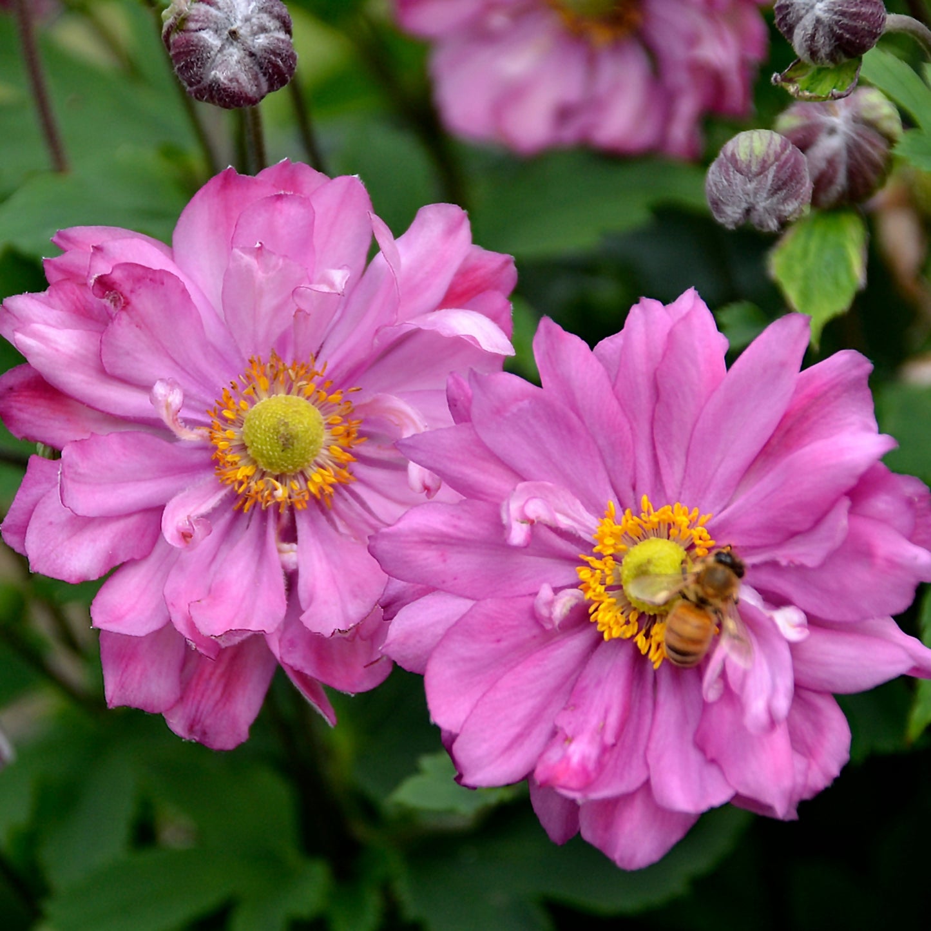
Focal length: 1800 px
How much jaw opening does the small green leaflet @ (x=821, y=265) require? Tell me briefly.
The small green leaflet @ (x=821, y=265): about 0.01 m.
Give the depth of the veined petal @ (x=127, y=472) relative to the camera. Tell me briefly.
0.20 m or so.
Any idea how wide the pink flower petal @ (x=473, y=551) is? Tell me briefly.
I'd estimate 0.01 m.
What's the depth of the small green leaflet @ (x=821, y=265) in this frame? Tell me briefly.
It's roughly 0.21 m from the lens.
